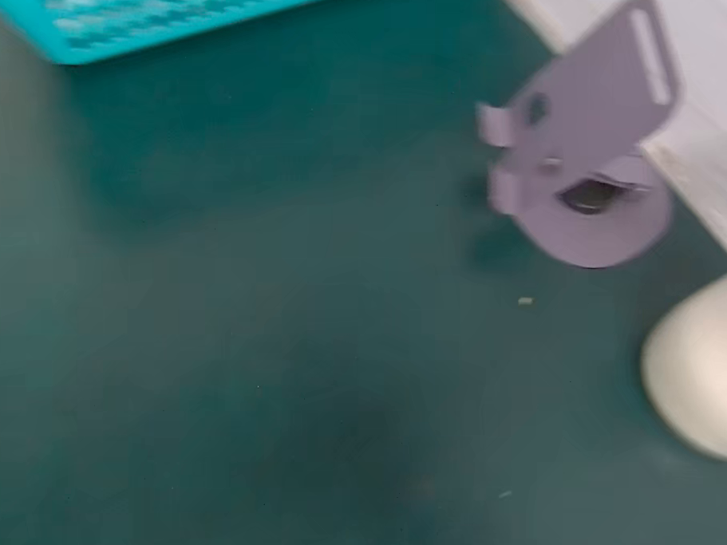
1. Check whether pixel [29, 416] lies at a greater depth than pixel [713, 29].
No
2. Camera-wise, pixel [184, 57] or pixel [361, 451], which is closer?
Going with pixel [361, 451].
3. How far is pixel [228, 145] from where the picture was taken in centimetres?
About 29cm.
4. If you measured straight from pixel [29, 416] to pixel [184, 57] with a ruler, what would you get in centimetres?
approx 20cm
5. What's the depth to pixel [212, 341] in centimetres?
I'd say 24cm.
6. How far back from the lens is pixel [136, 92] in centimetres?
30cm, roughly.
